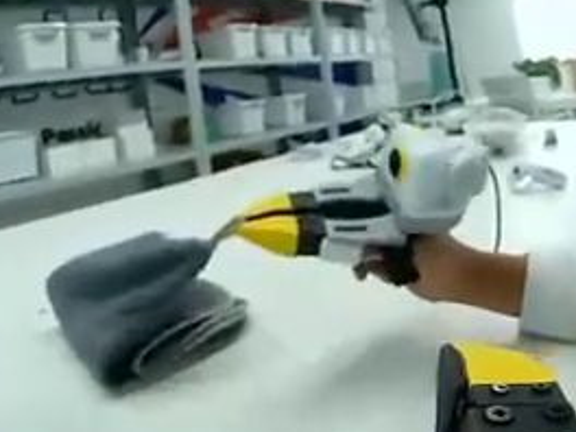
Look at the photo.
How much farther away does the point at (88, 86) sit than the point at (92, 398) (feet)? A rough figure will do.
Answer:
~8 ft
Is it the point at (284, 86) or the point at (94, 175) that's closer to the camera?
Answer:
the point at (94, 175)
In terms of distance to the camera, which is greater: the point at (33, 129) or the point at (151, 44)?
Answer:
the point at (151, 44)
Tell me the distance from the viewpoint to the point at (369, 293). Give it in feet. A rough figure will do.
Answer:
~2 ft
